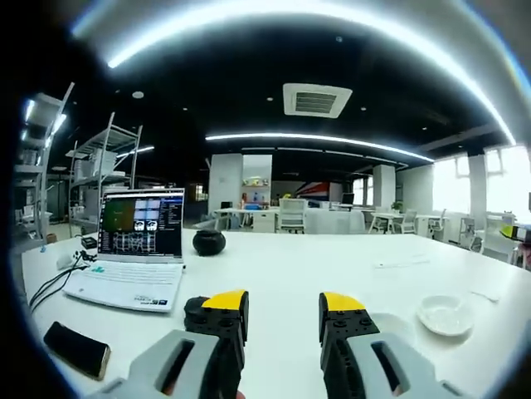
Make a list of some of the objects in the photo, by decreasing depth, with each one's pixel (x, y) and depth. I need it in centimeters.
1. white office chair: [406, 225]; 319.8 cm
2. white office chair: [292, 211]; 316.0 cm
3. ceiling air conditioner: [304, 100]; 216.4 cm
4. black round pot: [207, 243]; 61.8 cm

